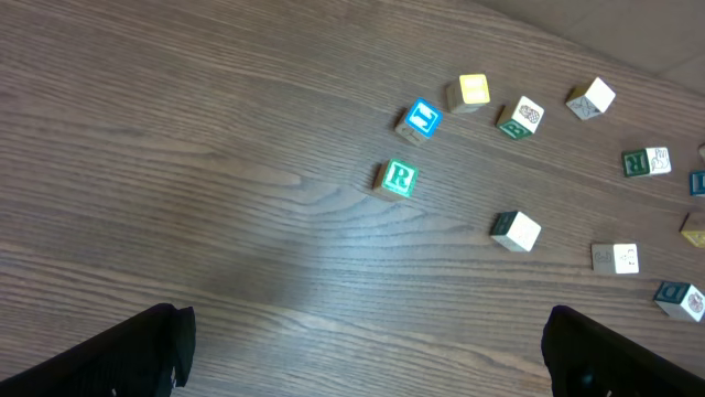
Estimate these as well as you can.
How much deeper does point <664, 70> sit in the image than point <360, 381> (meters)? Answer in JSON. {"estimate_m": 0.112}
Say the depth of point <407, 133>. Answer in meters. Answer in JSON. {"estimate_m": 0.360}
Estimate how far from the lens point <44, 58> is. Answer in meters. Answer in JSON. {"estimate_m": 0.310}
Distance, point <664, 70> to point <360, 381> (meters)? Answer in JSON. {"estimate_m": 0.522}
